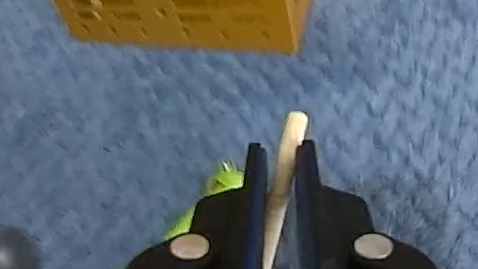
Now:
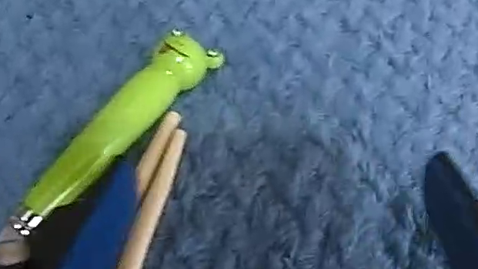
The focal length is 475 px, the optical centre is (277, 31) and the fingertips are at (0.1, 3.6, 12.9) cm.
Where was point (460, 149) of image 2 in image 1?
[474, 256]
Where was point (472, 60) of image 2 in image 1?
out of view
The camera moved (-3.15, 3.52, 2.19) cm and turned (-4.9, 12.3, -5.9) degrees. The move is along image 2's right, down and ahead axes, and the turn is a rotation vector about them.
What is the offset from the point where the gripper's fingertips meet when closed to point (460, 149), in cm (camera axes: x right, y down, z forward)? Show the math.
In image 1: (474, 256)
Lens distortion: too large to triangulate
Depth ≈ 14.8 cm
Right of the camera ≈ 6.2 cm
Down from the camera ≈ 4.0 cm
From the fingertips = (right, down, depth) − fingertips = (6.2, 4.0, 14.8) − (0.1, 3.6, 12.9) = (6.1, 0.4, 1.9) cm
Is that point where the fingertips would close? no
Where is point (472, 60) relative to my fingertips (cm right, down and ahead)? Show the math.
In image 1: out of view, so can't triangulate
Depth ≈ 17.6 cm
Right of the camera ≈ 7.7 cm
Down from the camera ≈ 1.2 cm
From the fingertips = (right, down, depth) − fingertips = (7.7, 1.2, 17.6) − (0.1, 3.6, 12.9) = (7.6, -2.4, 4.7) cm
Is that point where the fingertips would close? no
